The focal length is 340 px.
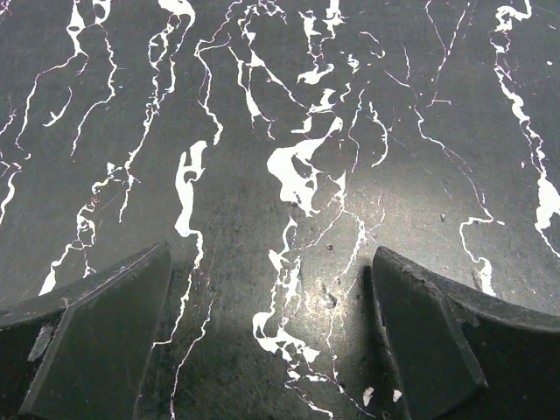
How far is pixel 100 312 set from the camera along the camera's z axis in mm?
90

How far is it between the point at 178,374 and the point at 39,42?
20.8cm

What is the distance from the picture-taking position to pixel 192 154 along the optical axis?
176mm

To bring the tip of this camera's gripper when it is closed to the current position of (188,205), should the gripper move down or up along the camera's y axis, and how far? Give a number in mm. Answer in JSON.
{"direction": "up", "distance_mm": 22}

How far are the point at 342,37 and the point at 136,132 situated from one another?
0.132m

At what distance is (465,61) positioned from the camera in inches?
7.76

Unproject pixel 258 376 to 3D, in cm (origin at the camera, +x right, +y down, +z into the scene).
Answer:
(-0.6, 6.7, 13.9)

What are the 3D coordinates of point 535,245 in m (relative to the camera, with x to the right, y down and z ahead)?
(0.122, 0.015, 0.158)

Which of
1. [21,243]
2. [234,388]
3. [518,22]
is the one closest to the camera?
[234,388]

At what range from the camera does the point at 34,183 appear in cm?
17.2

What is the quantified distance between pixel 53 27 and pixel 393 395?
27.2 centimetres

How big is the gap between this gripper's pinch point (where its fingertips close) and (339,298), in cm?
3.6

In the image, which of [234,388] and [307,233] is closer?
[234,388]

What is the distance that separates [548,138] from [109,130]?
0.761 ft

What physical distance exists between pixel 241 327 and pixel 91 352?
0.070 metres

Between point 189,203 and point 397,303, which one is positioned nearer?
point 397,303

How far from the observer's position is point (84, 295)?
0.290 ft

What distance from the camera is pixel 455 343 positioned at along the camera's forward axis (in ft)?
0.263

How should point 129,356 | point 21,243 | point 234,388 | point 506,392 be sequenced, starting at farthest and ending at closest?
point 21,243, point 234,388, point 129,356, point 506,392

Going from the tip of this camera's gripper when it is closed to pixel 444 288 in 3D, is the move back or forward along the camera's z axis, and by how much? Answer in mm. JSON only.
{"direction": "back", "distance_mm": 55}

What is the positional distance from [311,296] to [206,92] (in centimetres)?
12.3

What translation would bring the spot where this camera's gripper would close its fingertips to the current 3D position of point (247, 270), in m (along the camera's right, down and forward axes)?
(-0.010, 0.007, 0.006)

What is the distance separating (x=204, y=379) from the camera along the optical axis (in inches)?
5.47

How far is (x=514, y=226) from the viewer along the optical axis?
0.529 feet

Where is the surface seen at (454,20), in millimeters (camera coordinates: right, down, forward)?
(111, -118, 208)

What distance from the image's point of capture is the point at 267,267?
15.5 centimetres
